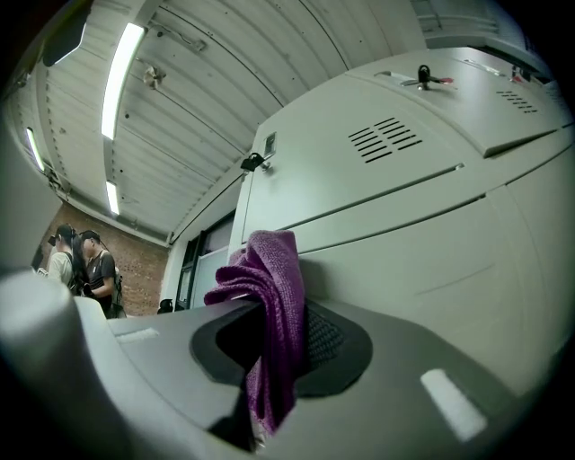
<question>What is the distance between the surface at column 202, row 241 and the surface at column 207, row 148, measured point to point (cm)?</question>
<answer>191.4</answer>
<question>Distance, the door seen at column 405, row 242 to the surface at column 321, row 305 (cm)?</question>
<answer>7.4</answer>
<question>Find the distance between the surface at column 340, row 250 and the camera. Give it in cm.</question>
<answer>10.6</answer>
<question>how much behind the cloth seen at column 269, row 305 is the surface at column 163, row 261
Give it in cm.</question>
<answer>316.9</answer>
